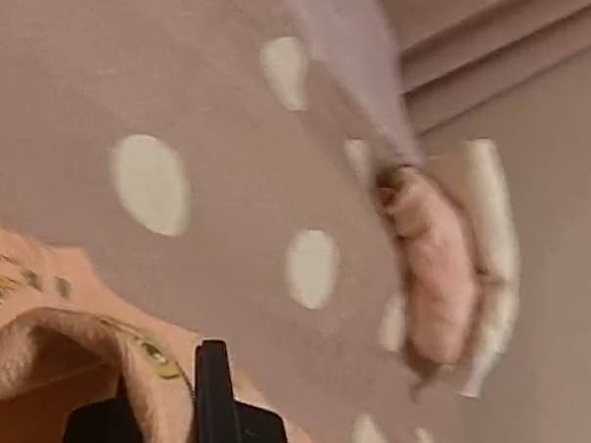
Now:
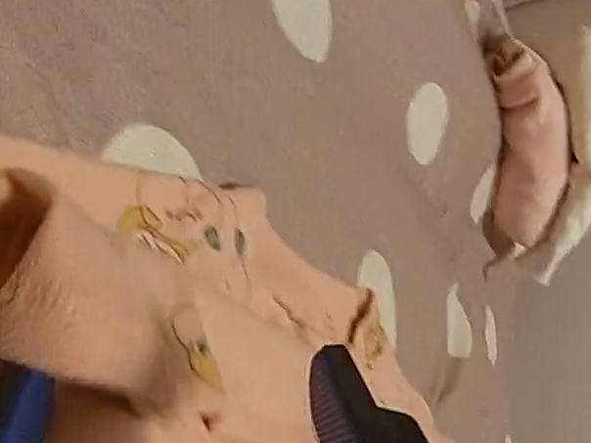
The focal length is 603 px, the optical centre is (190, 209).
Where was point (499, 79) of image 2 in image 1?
[392, 211]
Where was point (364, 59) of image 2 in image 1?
[229, 221]
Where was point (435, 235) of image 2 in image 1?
[336, 372]
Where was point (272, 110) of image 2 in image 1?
[119, 286]
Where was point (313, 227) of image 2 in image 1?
hidden
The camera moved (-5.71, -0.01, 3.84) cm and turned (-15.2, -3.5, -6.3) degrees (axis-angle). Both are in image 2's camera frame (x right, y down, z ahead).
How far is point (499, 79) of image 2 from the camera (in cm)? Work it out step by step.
Match in image 1: (392, 211)
Lens distortion: too large to triangulate
Depth by eye ≈ 54.2 cm
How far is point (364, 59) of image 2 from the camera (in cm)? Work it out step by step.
Match in image 1: (229, 221)
Lens distortion: too large to triangulate
Depth by eye ≈ 38.5 cm
